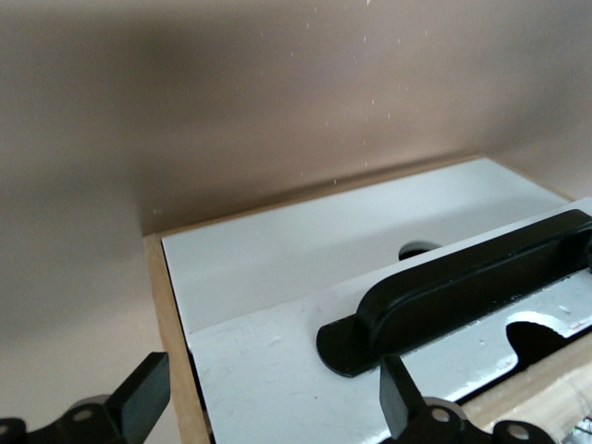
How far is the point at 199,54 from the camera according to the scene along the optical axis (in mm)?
212

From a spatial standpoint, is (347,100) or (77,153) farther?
(347,100)

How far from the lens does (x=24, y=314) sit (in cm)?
25.4

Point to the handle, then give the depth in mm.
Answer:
(462,287), 211 mm

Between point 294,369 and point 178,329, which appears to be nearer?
point 294,369

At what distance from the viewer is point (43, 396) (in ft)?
0.992

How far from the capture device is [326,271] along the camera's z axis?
24.7 cm

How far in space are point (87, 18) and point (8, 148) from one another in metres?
0.083

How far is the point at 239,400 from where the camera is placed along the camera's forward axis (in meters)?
0.174

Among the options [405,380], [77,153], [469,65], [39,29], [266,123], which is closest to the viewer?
[405,380]

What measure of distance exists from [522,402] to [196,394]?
0.532 ft

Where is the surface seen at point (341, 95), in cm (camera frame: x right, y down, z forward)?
(3.2, -9.9, 27.1)

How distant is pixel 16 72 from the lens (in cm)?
18.0

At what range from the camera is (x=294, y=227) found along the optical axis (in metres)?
0.286

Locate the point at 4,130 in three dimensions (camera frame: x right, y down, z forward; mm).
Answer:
(-158, -51, 191)

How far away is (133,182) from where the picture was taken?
0.778 ft

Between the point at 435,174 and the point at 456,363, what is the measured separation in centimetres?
21.2

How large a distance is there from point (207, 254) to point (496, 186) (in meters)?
0.278
